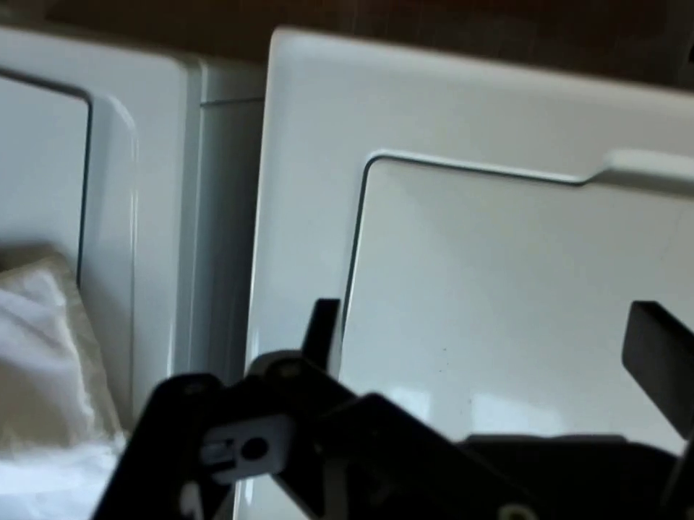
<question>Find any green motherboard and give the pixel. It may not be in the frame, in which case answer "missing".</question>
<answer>missing</answer>
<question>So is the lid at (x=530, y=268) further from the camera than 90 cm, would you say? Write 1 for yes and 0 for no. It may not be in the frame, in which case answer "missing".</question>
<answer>0</answer>
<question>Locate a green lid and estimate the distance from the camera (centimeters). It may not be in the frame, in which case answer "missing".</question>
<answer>missing</answer>
